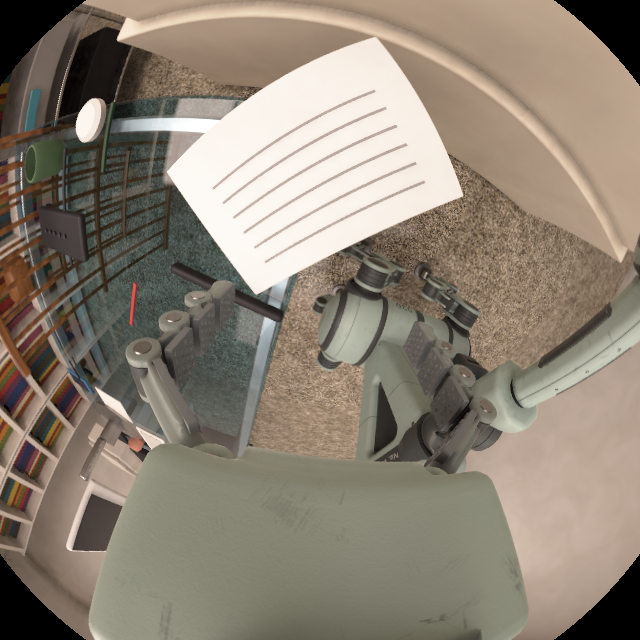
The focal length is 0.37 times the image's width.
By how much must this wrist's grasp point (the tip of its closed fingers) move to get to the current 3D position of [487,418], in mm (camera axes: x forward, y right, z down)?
(-72, 68, 44)

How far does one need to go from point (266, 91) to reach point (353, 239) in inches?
9.68

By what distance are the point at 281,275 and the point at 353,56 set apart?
1.128 ft

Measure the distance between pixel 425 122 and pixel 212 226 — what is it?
1.108ft

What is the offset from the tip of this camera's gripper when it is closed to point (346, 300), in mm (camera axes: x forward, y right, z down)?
(527, 72, -54)

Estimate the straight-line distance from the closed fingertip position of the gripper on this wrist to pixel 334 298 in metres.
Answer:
0.58

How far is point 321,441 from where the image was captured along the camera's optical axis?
2277 mm

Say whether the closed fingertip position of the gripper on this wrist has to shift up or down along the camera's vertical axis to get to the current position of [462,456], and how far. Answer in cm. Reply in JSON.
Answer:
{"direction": "down", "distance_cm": 5.2}

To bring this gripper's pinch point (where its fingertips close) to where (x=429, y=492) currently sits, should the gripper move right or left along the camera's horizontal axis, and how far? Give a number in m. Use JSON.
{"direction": "right", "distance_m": 0.020}

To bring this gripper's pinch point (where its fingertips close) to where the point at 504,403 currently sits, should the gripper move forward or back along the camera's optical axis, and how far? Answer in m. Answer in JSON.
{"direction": "forward", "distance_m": 0.059}

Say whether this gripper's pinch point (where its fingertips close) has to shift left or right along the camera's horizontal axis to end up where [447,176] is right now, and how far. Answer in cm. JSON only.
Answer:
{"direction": "right", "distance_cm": 16.9}

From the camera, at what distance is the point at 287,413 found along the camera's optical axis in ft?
6.52

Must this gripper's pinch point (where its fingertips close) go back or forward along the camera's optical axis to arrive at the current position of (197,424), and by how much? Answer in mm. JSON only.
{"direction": "back", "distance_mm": 92}

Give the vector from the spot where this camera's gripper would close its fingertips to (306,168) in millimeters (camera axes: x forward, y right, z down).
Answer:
(116, -20, -194)

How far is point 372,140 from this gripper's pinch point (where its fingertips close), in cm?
24.9

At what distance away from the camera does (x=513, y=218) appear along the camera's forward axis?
880 mm

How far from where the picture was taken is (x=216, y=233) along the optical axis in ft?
1.07

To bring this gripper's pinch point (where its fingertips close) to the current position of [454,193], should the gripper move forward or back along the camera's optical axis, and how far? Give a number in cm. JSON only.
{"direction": "forward", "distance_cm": 11.3}

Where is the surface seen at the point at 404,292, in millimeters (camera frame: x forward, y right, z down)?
(1214, 450, -146)

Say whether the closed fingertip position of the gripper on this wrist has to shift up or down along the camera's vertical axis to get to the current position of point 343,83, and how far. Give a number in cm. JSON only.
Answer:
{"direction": "up", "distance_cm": 29.2}
